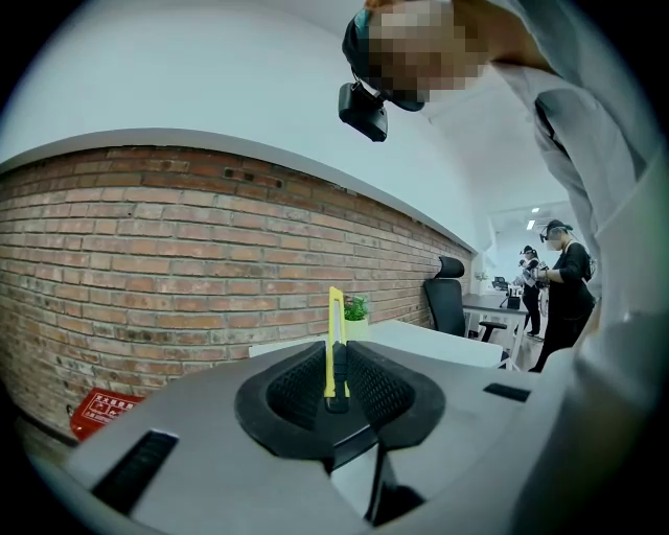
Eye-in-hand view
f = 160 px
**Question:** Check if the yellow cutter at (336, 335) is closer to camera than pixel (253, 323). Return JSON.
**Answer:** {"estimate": true}

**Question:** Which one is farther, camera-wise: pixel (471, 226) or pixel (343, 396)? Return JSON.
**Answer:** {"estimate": "pixel (471, 226)"}

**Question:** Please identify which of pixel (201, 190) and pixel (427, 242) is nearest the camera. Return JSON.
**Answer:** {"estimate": "pixel (201, 190)"}

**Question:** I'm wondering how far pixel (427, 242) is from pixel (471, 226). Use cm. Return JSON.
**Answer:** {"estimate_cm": 134.3}

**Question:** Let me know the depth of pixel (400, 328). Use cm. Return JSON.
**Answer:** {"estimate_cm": 76.8}

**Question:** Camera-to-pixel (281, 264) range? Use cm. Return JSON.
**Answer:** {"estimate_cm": 58.8}

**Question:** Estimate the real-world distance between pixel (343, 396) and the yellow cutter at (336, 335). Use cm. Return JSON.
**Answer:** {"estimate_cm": 4.6}

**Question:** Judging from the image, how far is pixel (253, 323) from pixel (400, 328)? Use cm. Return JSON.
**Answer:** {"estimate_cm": 70.0}

